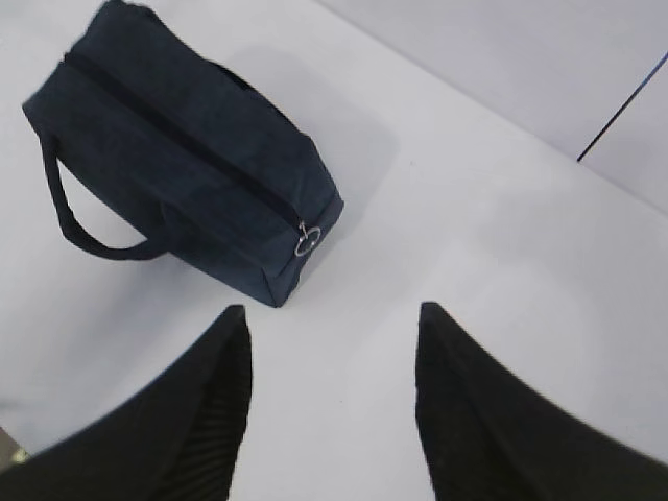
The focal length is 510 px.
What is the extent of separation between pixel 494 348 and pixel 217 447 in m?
0.462

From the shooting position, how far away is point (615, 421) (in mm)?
482

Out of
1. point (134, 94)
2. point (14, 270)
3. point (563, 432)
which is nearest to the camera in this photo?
point (563, 432)

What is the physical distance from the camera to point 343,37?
71.0 centimetres

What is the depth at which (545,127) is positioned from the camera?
64.7 centimetres

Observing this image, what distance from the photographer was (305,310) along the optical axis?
520mm

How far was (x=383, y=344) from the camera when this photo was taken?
1.663 ft

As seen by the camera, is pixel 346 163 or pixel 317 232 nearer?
pixel 317 232

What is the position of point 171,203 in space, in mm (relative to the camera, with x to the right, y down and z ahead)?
(-118, -21, 369)

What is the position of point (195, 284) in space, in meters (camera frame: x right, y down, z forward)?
(-0.145, 0.054, 0.529)

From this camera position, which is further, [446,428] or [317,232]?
[317,232]

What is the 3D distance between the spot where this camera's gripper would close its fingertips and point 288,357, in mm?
391

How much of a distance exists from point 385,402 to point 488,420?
0.429 m

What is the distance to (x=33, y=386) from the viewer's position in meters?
0.473

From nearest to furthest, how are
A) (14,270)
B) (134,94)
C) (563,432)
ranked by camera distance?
1. (563,432)
2. (134,94)
3. (14,270)

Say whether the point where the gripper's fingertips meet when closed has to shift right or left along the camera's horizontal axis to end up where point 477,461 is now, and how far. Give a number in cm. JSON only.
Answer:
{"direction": "right", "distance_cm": 2.2}

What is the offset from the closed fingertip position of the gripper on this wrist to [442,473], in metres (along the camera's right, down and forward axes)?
(0.021, 0.021, -0.022)

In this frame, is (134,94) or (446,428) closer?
(446,428)

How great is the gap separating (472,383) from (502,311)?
47.3cm

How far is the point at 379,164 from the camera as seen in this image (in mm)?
611

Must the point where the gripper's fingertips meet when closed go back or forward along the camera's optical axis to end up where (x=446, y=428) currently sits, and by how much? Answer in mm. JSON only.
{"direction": "back", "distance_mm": 27}

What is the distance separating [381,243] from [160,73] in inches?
11.20

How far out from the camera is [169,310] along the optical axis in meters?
0.515

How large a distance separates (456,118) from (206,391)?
2.024 feet

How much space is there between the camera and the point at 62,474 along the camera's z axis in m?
0.060

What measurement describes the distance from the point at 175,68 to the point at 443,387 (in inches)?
14.09

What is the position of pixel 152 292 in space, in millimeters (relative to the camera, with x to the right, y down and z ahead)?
(-187, 62, 522)
